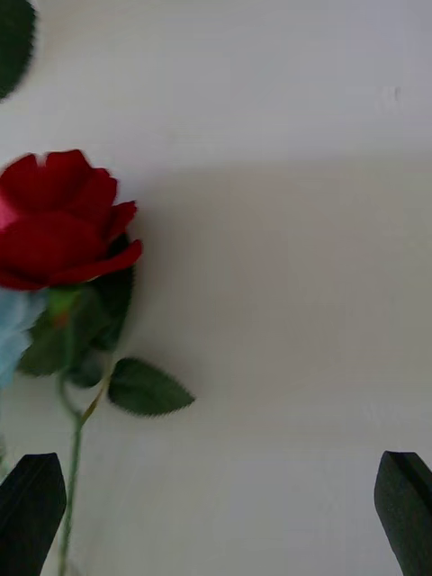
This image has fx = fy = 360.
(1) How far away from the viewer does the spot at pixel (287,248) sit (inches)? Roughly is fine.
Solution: 8 in.
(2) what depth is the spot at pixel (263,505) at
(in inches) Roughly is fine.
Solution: 8 in.
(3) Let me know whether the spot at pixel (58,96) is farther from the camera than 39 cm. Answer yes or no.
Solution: No.
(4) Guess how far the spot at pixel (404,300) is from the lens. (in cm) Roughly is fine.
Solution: 19 cm.
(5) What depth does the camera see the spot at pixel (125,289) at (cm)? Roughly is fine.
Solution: 22 cm.
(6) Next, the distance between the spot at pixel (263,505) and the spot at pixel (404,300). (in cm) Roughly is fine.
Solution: 15 cm.
